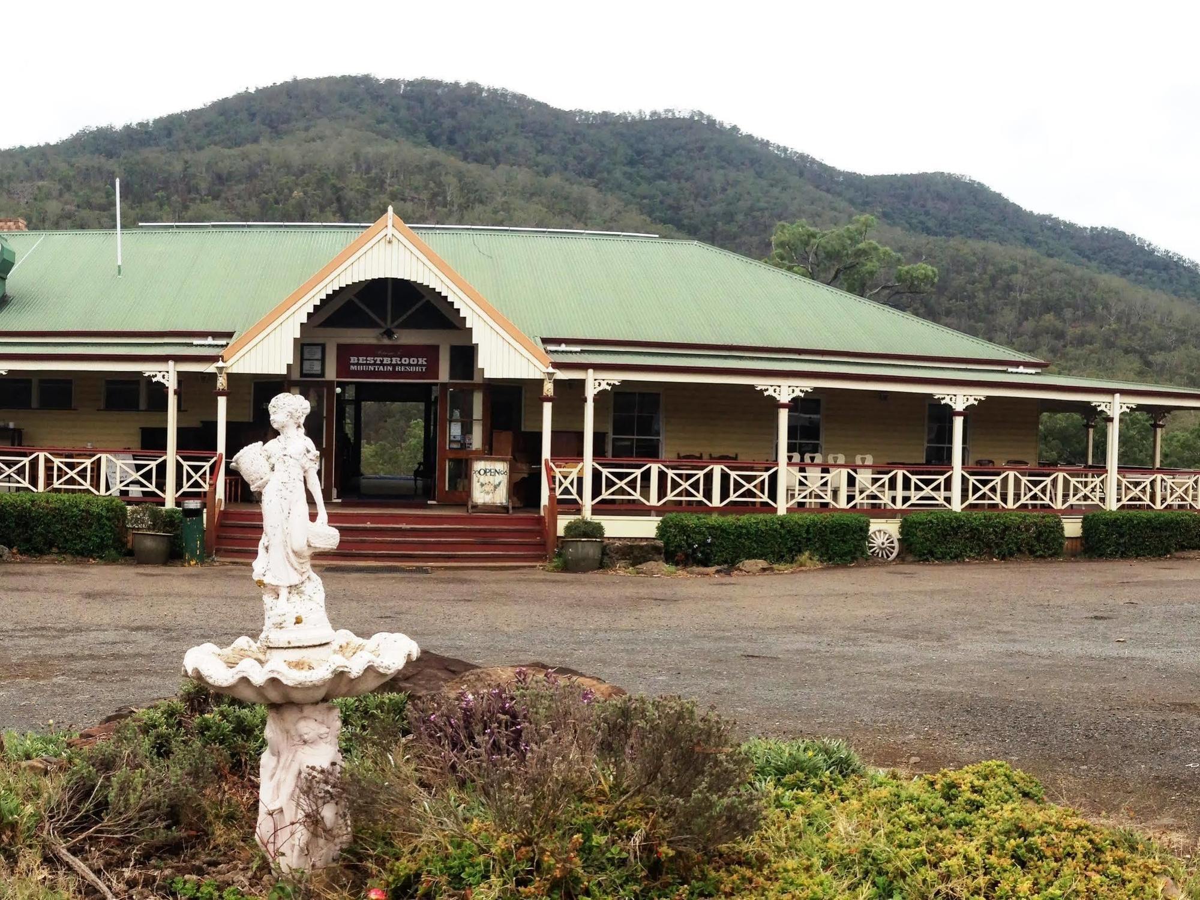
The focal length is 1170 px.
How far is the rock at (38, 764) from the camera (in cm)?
624.6
